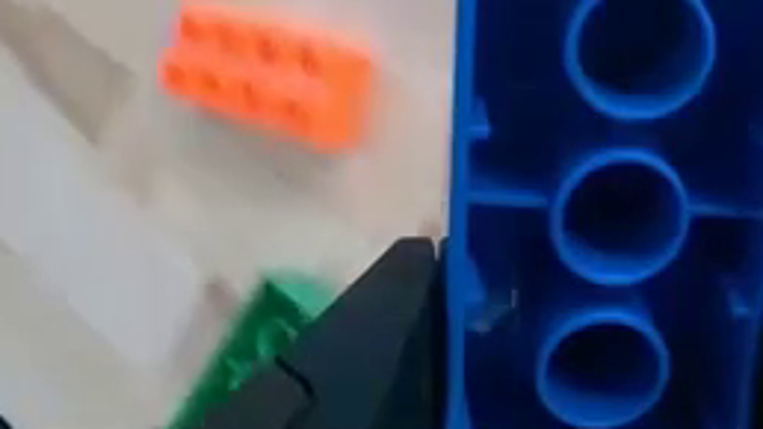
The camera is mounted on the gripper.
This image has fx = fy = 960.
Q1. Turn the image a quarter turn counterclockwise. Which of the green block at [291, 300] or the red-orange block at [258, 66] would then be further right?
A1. the green block

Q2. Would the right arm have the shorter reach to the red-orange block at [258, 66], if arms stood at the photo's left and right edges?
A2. no

